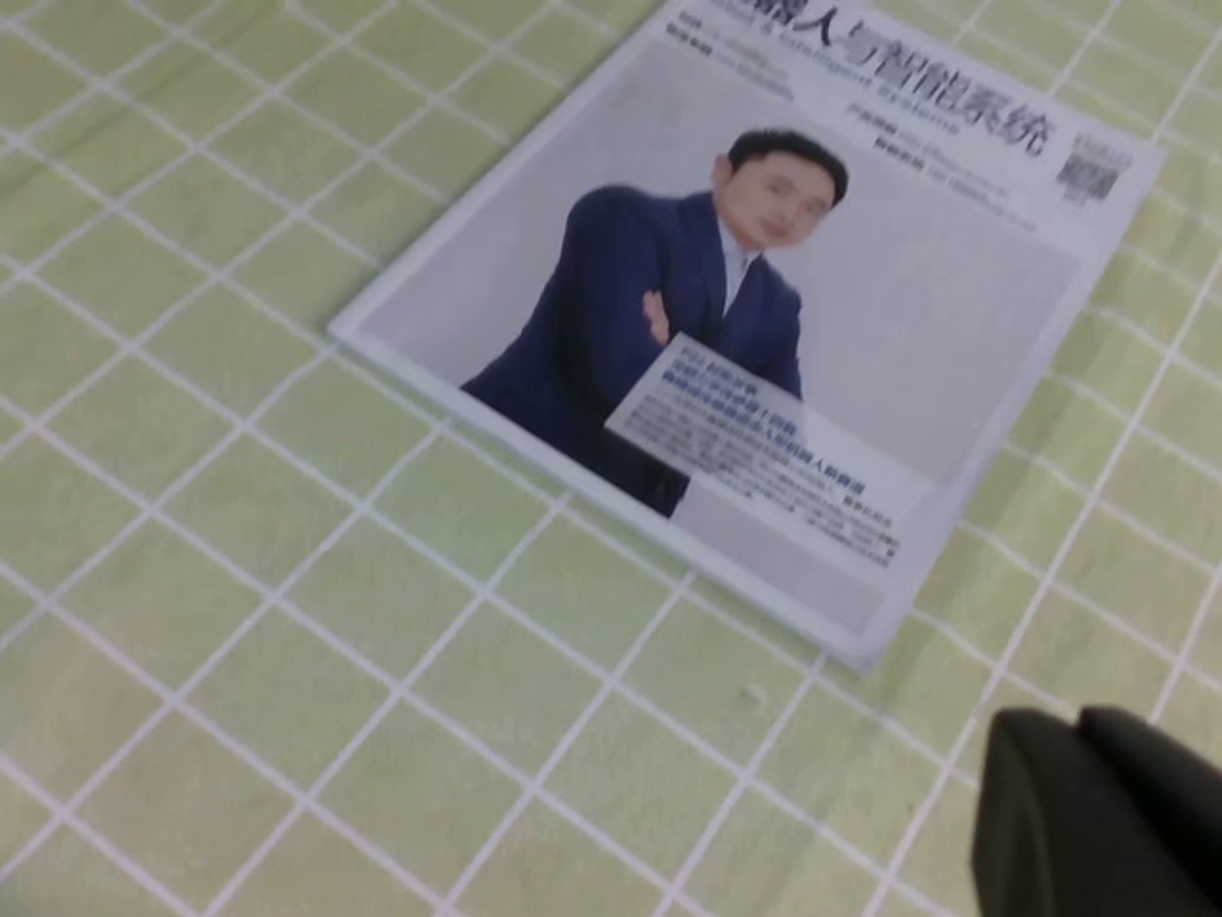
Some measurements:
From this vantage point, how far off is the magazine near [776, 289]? 430 mm
